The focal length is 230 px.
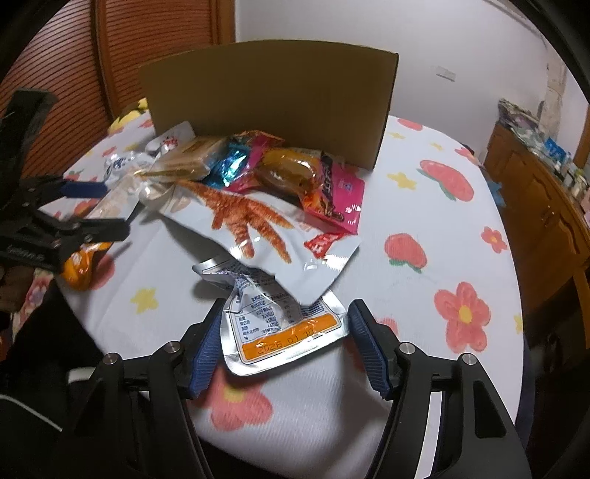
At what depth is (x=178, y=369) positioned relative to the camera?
0.213ft

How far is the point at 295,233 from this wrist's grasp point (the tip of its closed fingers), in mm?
43

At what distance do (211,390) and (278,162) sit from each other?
0.504 ft

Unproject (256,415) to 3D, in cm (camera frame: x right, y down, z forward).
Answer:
(-1.6, 8.4, 8.7)

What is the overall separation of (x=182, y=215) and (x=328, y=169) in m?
0.122

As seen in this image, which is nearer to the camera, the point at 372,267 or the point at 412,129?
the point at 372,267

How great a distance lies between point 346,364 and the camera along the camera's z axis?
104 millimetres

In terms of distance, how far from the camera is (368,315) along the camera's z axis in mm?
96

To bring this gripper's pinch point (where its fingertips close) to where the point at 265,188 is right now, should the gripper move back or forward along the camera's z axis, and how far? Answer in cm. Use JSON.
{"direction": "forward", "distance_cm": 4.4}

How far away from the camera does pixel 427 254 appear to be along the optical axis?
0.479 feet

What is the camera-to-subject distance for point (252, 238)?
0.413 ft

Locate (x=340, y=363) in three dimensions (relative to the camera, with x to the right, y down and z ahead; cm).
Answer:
(2.7, 6.2, 10.4)

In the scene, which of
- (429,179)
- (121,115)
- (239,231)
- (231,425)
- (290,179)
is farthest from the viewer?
(121,115)

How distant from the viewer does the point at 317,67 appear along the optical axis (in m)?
0.145

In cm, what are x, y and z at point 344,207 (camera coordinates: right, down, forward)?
(4.3, -2.8, 17.0)

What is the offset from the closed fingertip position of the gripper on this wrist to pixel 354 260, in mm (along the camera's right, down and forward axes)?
(42, -26, 15)

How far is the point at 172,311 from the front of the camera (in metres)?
0.121

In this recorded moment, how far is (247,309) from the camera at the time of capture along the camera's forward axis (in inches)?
4.29

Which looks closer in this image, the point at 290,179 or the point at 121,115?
the point at 290,179

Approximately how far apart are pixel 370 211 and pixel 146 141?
0.331m

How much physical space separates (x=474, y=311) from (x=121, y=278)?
0.255 metres

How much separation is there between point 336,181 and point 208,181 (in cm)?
11.1

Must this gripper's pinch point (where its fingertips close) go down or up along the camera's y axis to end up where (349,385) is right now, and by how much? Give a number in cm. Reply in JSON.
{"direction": "down", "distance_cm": 3.5}

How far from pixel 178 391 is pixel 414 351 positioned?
8.3cm

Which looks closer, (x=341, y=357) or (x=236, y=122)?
(x=341, y=357)

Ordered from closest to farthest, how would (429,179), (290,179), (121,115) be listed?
(290,179), (429,179), (121,115)

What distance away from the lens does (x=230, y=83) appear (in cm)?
17.8
